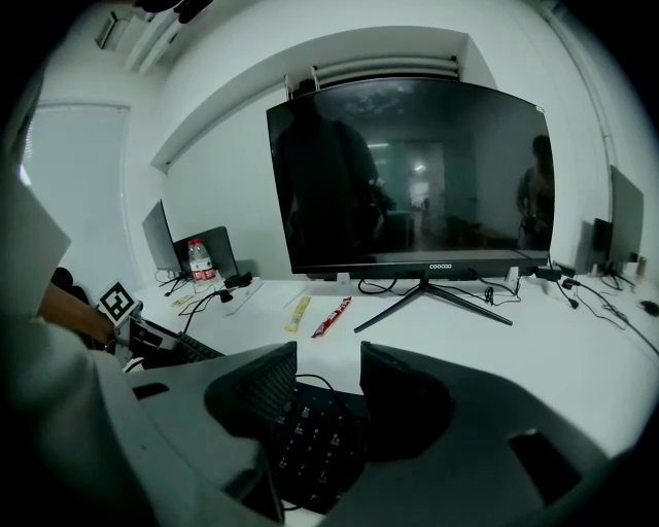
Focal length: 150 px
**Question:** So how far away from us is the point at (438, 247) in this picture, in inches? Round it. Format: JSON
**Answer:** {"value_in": 10}

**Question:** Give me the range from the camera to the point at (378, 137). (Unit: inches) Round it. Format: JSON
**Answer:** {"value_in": 8}

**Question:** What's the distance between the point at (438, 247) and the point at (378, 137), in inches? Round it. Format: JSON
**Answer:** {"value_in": 8}

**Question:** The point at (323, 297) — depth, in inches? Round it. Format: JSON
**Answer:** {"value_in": 16}

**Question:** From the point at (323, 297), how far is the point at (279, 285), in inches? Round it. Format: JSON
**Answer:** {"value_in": 8}

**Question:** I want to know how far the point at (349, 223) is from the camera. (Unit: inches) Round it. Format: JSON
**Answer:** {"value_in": 11}

